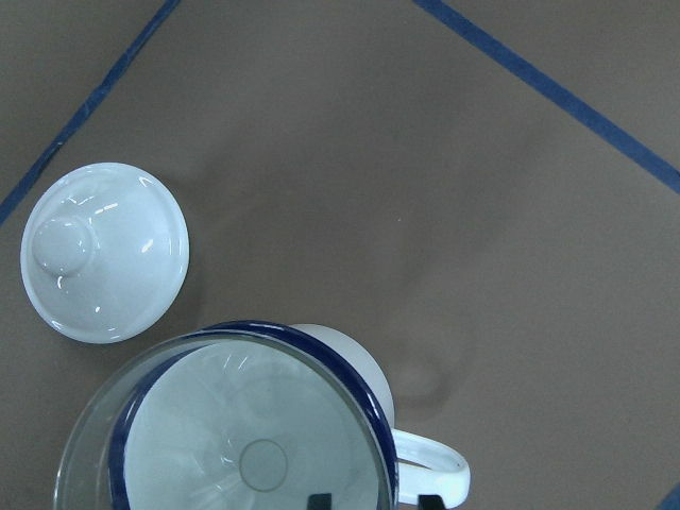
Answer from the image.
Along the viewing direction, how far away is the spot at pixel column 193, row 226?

About 29.9 cm

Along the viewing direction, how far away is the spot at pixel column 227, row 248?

About 29.5 cm

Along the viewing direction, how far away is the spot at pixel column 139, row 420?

About 20.1 cm

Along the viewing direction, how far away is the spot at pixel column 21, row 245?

About 31.7 cm

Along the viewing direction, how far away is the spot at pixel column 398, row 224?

About 27.8 cm

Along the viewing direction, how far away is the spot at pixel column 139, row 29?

About 31.6 cm

